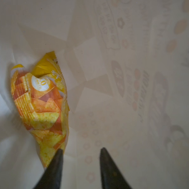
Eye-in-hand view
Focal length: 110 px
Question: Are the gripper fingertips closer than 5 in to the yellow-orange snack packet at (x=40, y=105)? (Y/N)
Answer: Y.

